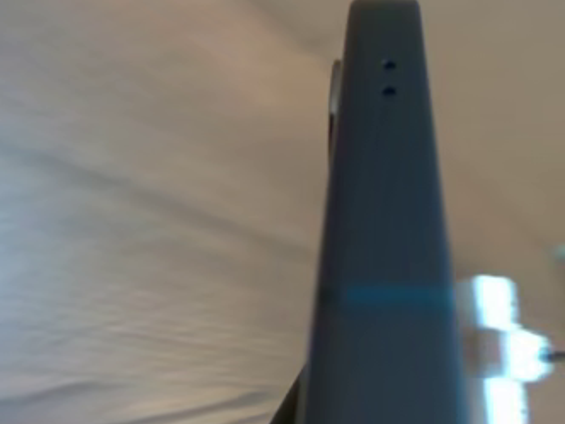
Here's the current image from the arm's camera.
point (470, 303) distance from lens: 56 cm
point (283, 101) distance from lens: 38 cm
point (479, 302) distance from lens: 56 cm
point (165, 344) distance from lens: 28 cm
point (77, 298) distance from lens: 25 cm
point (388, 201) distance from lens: 7 cm
